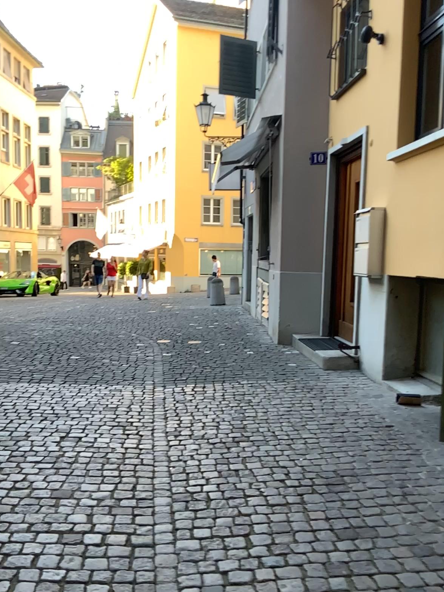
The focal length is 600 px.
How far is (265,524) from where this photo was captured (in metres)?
2.79

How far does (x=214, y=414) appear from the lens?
471cm

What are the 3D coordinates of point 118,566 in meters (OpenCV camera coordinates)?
(-0.41, 1.09, 2.39)

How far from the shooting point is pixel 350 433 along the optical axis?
4.13 meters

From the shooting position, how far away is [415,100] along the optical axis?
4618 millimetres

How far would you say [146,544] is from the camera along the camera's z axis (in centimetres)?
259

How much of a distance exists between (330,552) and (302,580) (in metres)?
0.26

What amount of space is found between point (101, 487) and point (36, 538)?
626mm

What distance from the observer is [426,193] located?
4546mm

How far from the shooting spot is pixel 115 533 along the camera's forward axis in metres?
2.68

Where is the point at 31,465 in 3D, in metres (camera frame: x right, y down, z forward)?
(-1.10, 0.98, 3.44)

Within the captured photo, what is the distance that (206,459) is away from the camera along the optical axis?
12.1 feet

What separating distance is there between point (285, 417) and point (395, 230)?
1765 mm

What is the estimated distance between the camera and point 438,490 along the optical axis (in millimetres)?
3148

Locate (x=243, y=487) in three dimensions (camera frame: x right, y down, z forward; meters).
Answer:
(0.11, 1.04, 3.23)
